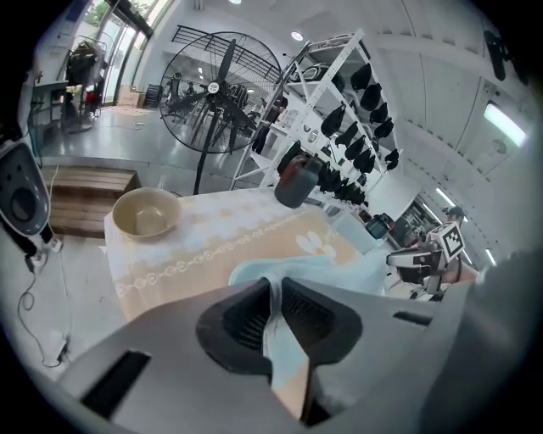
1. Can you tell me whether the spot at pixel <230, 253> or the spot at pixel <299, 225> is closer to the camera? Reply in plain English.
Between the spot at pixel <230, 253> and the spot at pixel <299, 225>, the one more in the foreground is the spot at pixel <230, 253>.
2. Can you tell me whether the spot at pixel <366, 247> or the spot at pixel <202, 266> is closer to the camera? Reply in plain English.
Between the spot at pixel <366, 247> and the spot at pixel <202, 266>, the one more in the foreground is the spot at pixel <202, 266>.
3. Report the depth value at the spot at pixel <273, 164>. Reply in plain English.
The spot at pixel <273, 164> is at a depth of 879 millimetres.
4. the depth at the spot at pixel <330, 105>? Reply in plain English.
The distance from the camera to the spot at pixel <330, 105> is 847 millimetres.
5. I'm wondering how far the spot at pixel <270, 176> is from the spot at pixel <230, 253>. Reply in plain English.
The 3D distance between the spot at pixel <230, 253> and the spot at pixel <270, 176> comes to 793 millimetres.
6. What's the range from the camera to the spot at pixel <270, 176>? Reply in plain English.
The spot at pixel <270, 176> appears at a camera distance of 945 millimetres.
